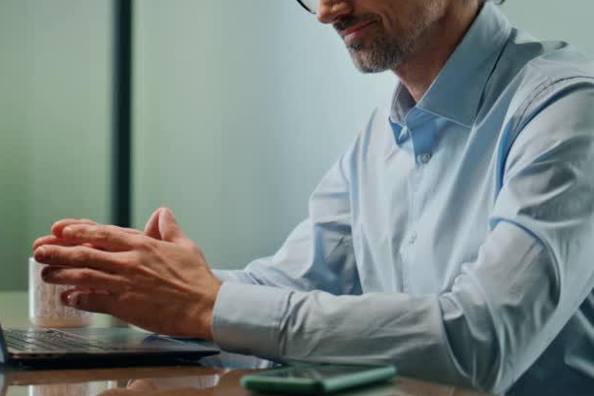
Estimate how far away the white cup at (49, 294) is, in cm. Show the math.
Opposite edges: (28, 259), (93, 322)
Real size: about 11.3 cm
Size in pixels = sqrt((93 - 28)^2 + (322 - 259)^2) = 91 px
Focal length: about 1220 px
Depth = focal length * real size / size in pixels = 1220 * 11.3 / 91 = 151.5 cm
